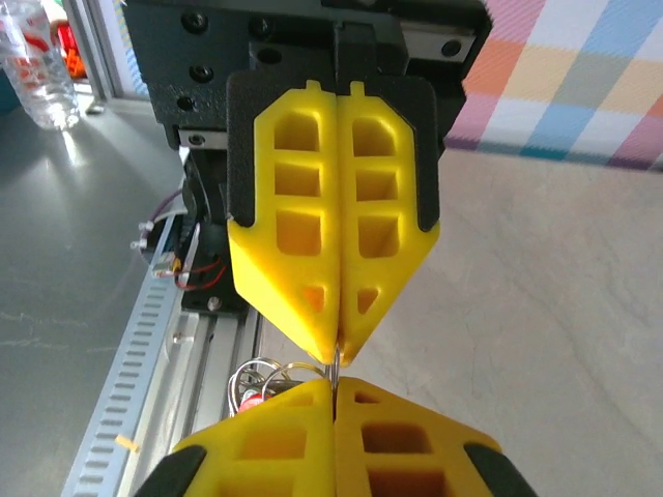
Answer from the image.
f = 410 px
| deeper object, pixel (286, 98) vs pixel (350, 430) | pixel (286, 98) |
| deeper object, pixel (244, 342) vs pixel (505, 164) | pixel (505, 164) |
| deeper object, pixel (68, 104) vs pixel (20, 17) | pixel (68, 104) |
